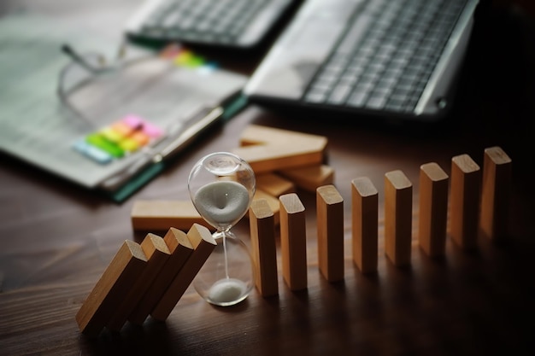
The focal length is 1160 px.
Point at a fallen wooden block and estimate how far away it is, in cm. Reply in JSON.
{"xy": [111, 288], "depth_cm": 82.6}
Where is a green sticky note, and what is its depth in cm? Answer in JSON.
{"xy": [105, 144], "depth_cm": 104.0}
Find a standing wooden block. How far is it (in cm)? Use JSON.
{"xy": [330, 232], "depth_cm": 86.6}
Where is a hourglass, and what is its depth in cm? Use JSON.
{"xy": [224, 212], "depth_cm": 83.2}
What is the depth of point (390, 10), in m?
1.158
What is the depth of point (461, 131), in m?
1.023
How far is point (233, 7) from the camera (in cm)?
122.4
